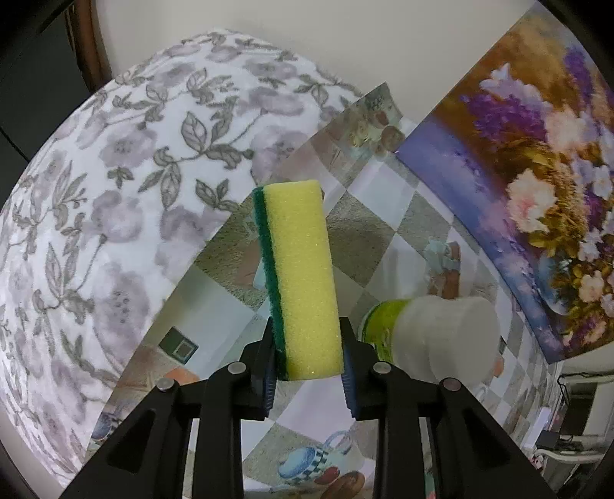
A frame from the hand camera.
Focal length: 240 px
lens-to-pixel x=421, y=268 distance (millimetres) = 219
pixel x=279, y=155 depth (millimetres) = 205
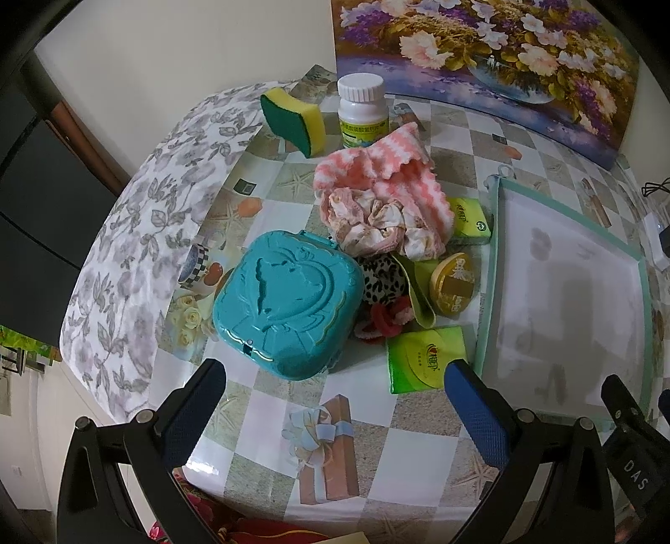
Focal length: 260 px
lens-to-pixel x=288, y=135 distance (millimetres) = 297
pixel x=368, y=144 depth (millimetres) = 272
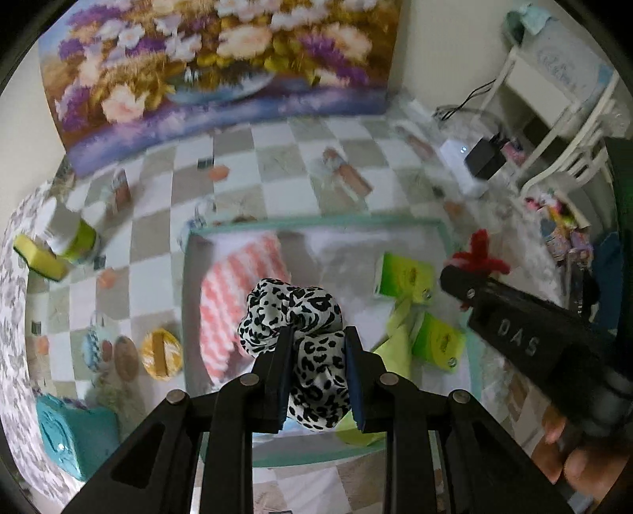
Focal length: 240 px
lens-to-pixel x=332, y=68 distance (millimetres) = 291
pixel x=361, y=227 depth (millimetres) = 275
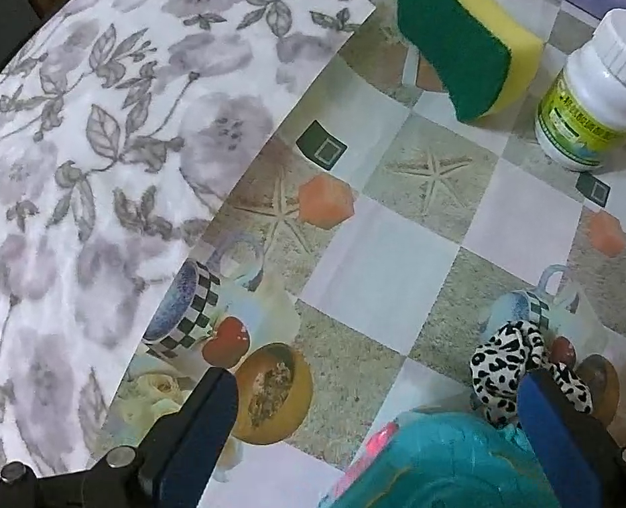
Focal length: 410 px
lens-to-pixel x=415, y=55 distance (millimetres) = 252
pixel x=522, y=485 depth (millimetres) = 100
